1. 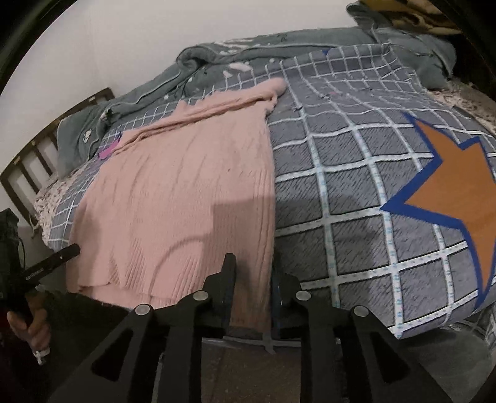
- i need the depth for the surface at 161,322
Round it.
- 6 cm.
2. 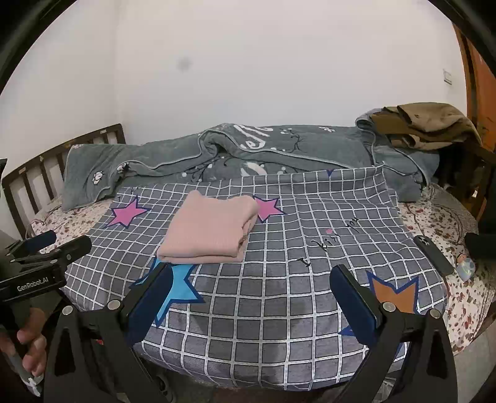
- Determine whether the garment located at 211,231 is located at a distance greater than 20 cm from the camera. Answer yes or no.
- yes
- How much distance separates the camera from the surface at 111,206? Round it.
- Around 59 cm.
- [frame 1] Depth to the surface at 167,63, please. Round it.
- That's 77 cm.
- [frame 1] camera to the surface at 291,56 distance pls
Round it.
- The camera is 40 cm from the surface at 291,56.
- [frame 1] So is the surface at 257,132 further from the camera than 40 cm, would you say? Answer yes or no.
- no
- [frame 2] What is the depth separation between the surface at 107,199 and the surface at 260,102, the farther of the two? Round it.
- It's 18 cm deeper.
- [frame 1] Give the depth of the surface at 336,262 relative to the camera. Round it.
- 10 cm from the camera.
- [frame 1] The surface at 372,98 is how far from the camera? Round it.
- 19 cm, roughly.
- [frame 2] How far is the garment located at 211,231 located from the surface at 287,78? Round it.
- 88 cm
